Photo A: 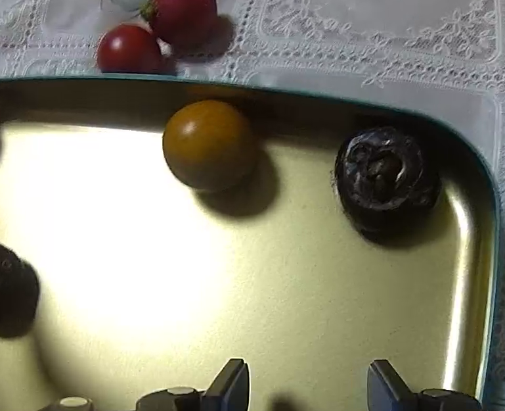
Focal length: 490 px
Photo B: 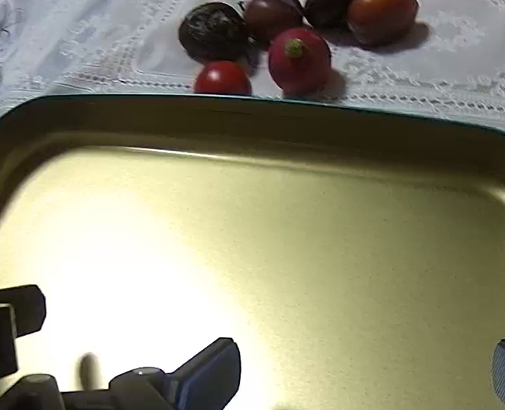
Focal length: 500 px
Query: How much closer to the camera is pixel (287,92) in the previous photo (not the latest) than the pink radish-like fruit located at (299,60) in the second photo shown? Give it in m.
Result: 0.060m
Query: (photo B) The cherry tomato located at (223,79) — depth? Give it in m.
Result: ~0.265m
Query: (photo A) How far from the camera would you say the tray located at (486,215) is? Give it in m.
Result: ~0.174m
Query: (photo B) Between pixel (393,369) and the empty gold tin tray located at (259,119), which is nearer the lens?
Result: pixel (393,369)
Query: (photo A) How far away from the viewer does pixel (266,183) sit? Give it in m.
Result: ~0.215m
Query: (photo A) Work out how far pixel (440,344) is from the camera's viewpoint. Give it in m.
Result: ~0.179m
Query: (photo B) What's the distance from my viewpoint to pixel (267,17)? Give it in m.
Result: ~0.302m
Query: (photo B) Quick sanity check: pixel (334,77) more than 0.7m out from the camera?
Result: no
